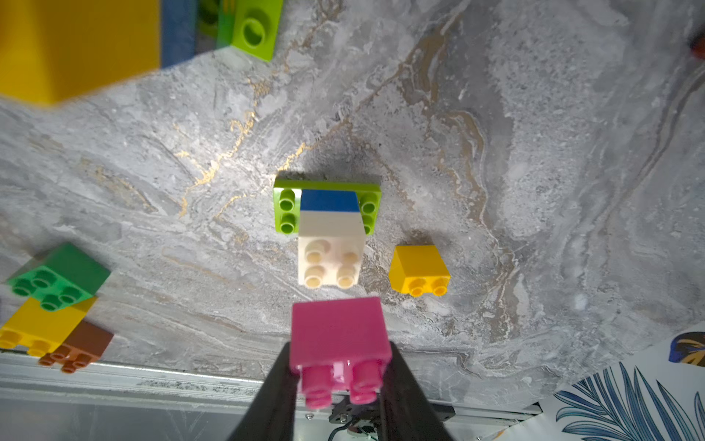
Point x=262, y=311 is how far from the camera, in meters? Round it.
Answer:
Looks like 0.22 metres.
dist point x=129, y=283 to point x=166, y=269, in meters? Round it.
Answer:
About 0.03 metres apart.
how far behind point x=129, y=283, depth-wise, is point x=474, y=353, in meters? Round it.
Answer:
About 0.12 metres further away.
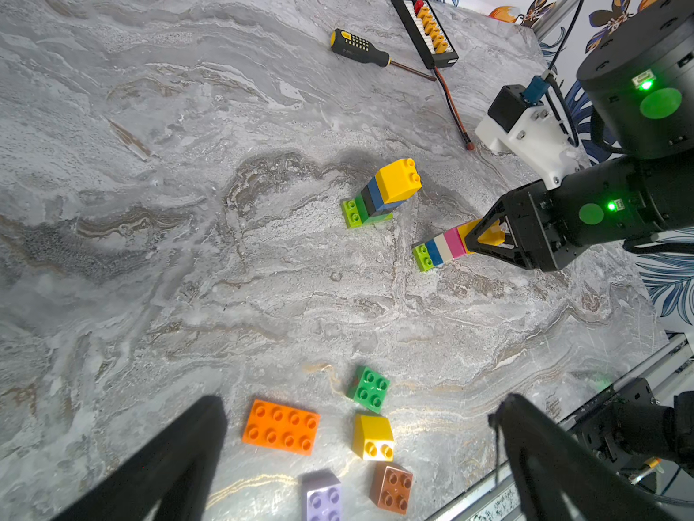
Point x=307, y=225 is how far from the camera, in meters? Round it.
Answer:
Looks like 0.34 metres.
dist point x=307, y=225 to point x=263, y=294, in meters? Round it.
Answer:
About 0.09 metres apart.
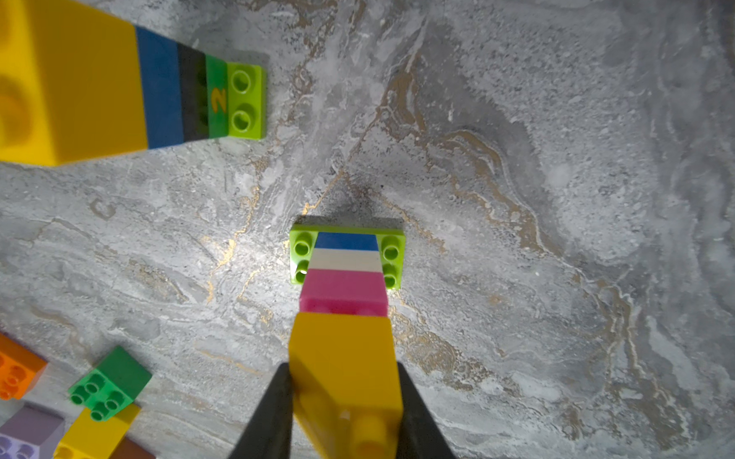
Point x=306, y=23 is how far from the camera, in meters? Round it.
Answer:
Looks like 0.13 metres.
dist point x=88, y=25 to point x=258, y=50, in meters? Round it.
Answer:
About 0.08 metres apart.
